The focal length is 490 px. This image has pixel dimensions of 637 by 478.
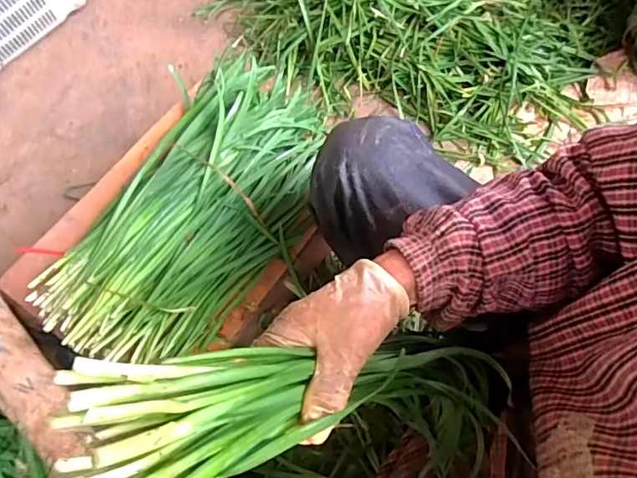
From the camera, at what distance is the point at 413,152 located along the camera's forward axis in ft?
1.563

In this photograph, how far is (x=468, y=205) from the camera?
374 millimetres

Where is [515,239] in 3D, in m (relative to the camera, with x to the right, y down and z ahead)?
(0.147, 0.000, 0.358)

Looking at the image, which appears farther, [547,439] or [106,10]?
[106,10]

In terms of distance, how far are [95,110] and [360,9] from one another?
0.596 meters

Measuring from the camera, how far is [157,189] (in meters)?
0.640

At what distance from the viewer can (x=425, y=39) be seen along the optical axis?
3.248ft

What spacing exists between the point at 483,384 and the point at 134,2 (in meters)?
1.156

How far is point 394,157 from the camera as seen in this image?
1.544 feet

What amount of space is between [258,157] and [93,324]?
0.947 feet

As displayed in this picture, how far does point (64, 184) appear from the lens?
3.341 ft

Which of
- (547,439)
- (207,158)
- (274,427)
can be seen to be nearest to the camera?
(274,427)

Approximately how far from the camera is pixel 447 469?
1.570 feet

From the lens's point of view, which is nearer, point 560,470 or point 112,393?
point 112,393

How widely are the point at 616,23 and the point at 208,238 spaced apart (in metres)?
1.010

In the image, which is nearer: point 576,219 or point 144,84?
point 576,219

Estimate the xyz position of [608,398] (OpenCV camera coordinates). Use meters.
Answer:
(0.193, 0.107, 0.315)

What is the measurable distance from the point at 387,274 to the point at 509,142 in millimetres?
728

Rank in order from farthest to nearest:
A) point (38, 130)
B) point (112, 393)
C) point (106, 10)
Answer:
point (106, 10)
point (38, 130)
point (112, 393)

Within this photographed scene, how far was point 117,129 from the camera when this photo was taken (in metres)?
1.072

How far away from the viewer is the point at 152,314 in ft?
1.989

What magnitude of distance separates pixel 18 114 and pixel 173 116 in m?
0.521

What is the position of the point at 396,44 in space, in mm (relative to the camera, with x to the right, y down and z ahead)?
(160, -399, 1006)
